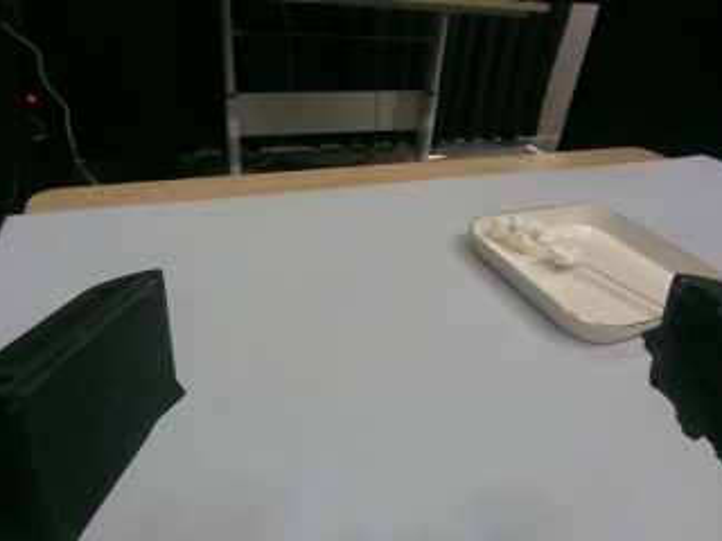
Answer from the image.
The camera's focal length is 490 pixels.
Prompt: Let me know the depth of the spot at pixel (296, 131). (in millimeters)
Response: 1821 millimeters

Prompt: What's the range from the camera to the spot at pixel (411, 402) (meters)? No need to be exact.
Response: 0.25 meters

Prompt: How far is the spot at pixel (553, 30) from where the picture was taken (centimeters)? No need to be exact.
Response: 235 centimeters

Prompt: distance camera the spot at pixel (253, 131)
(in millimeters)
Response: 1780 millimeters

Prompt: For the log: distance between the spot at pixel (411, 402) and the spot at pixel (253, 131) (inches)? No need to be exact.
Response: 66 inches

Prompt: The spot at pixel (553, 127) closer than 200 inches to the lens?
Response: Yes

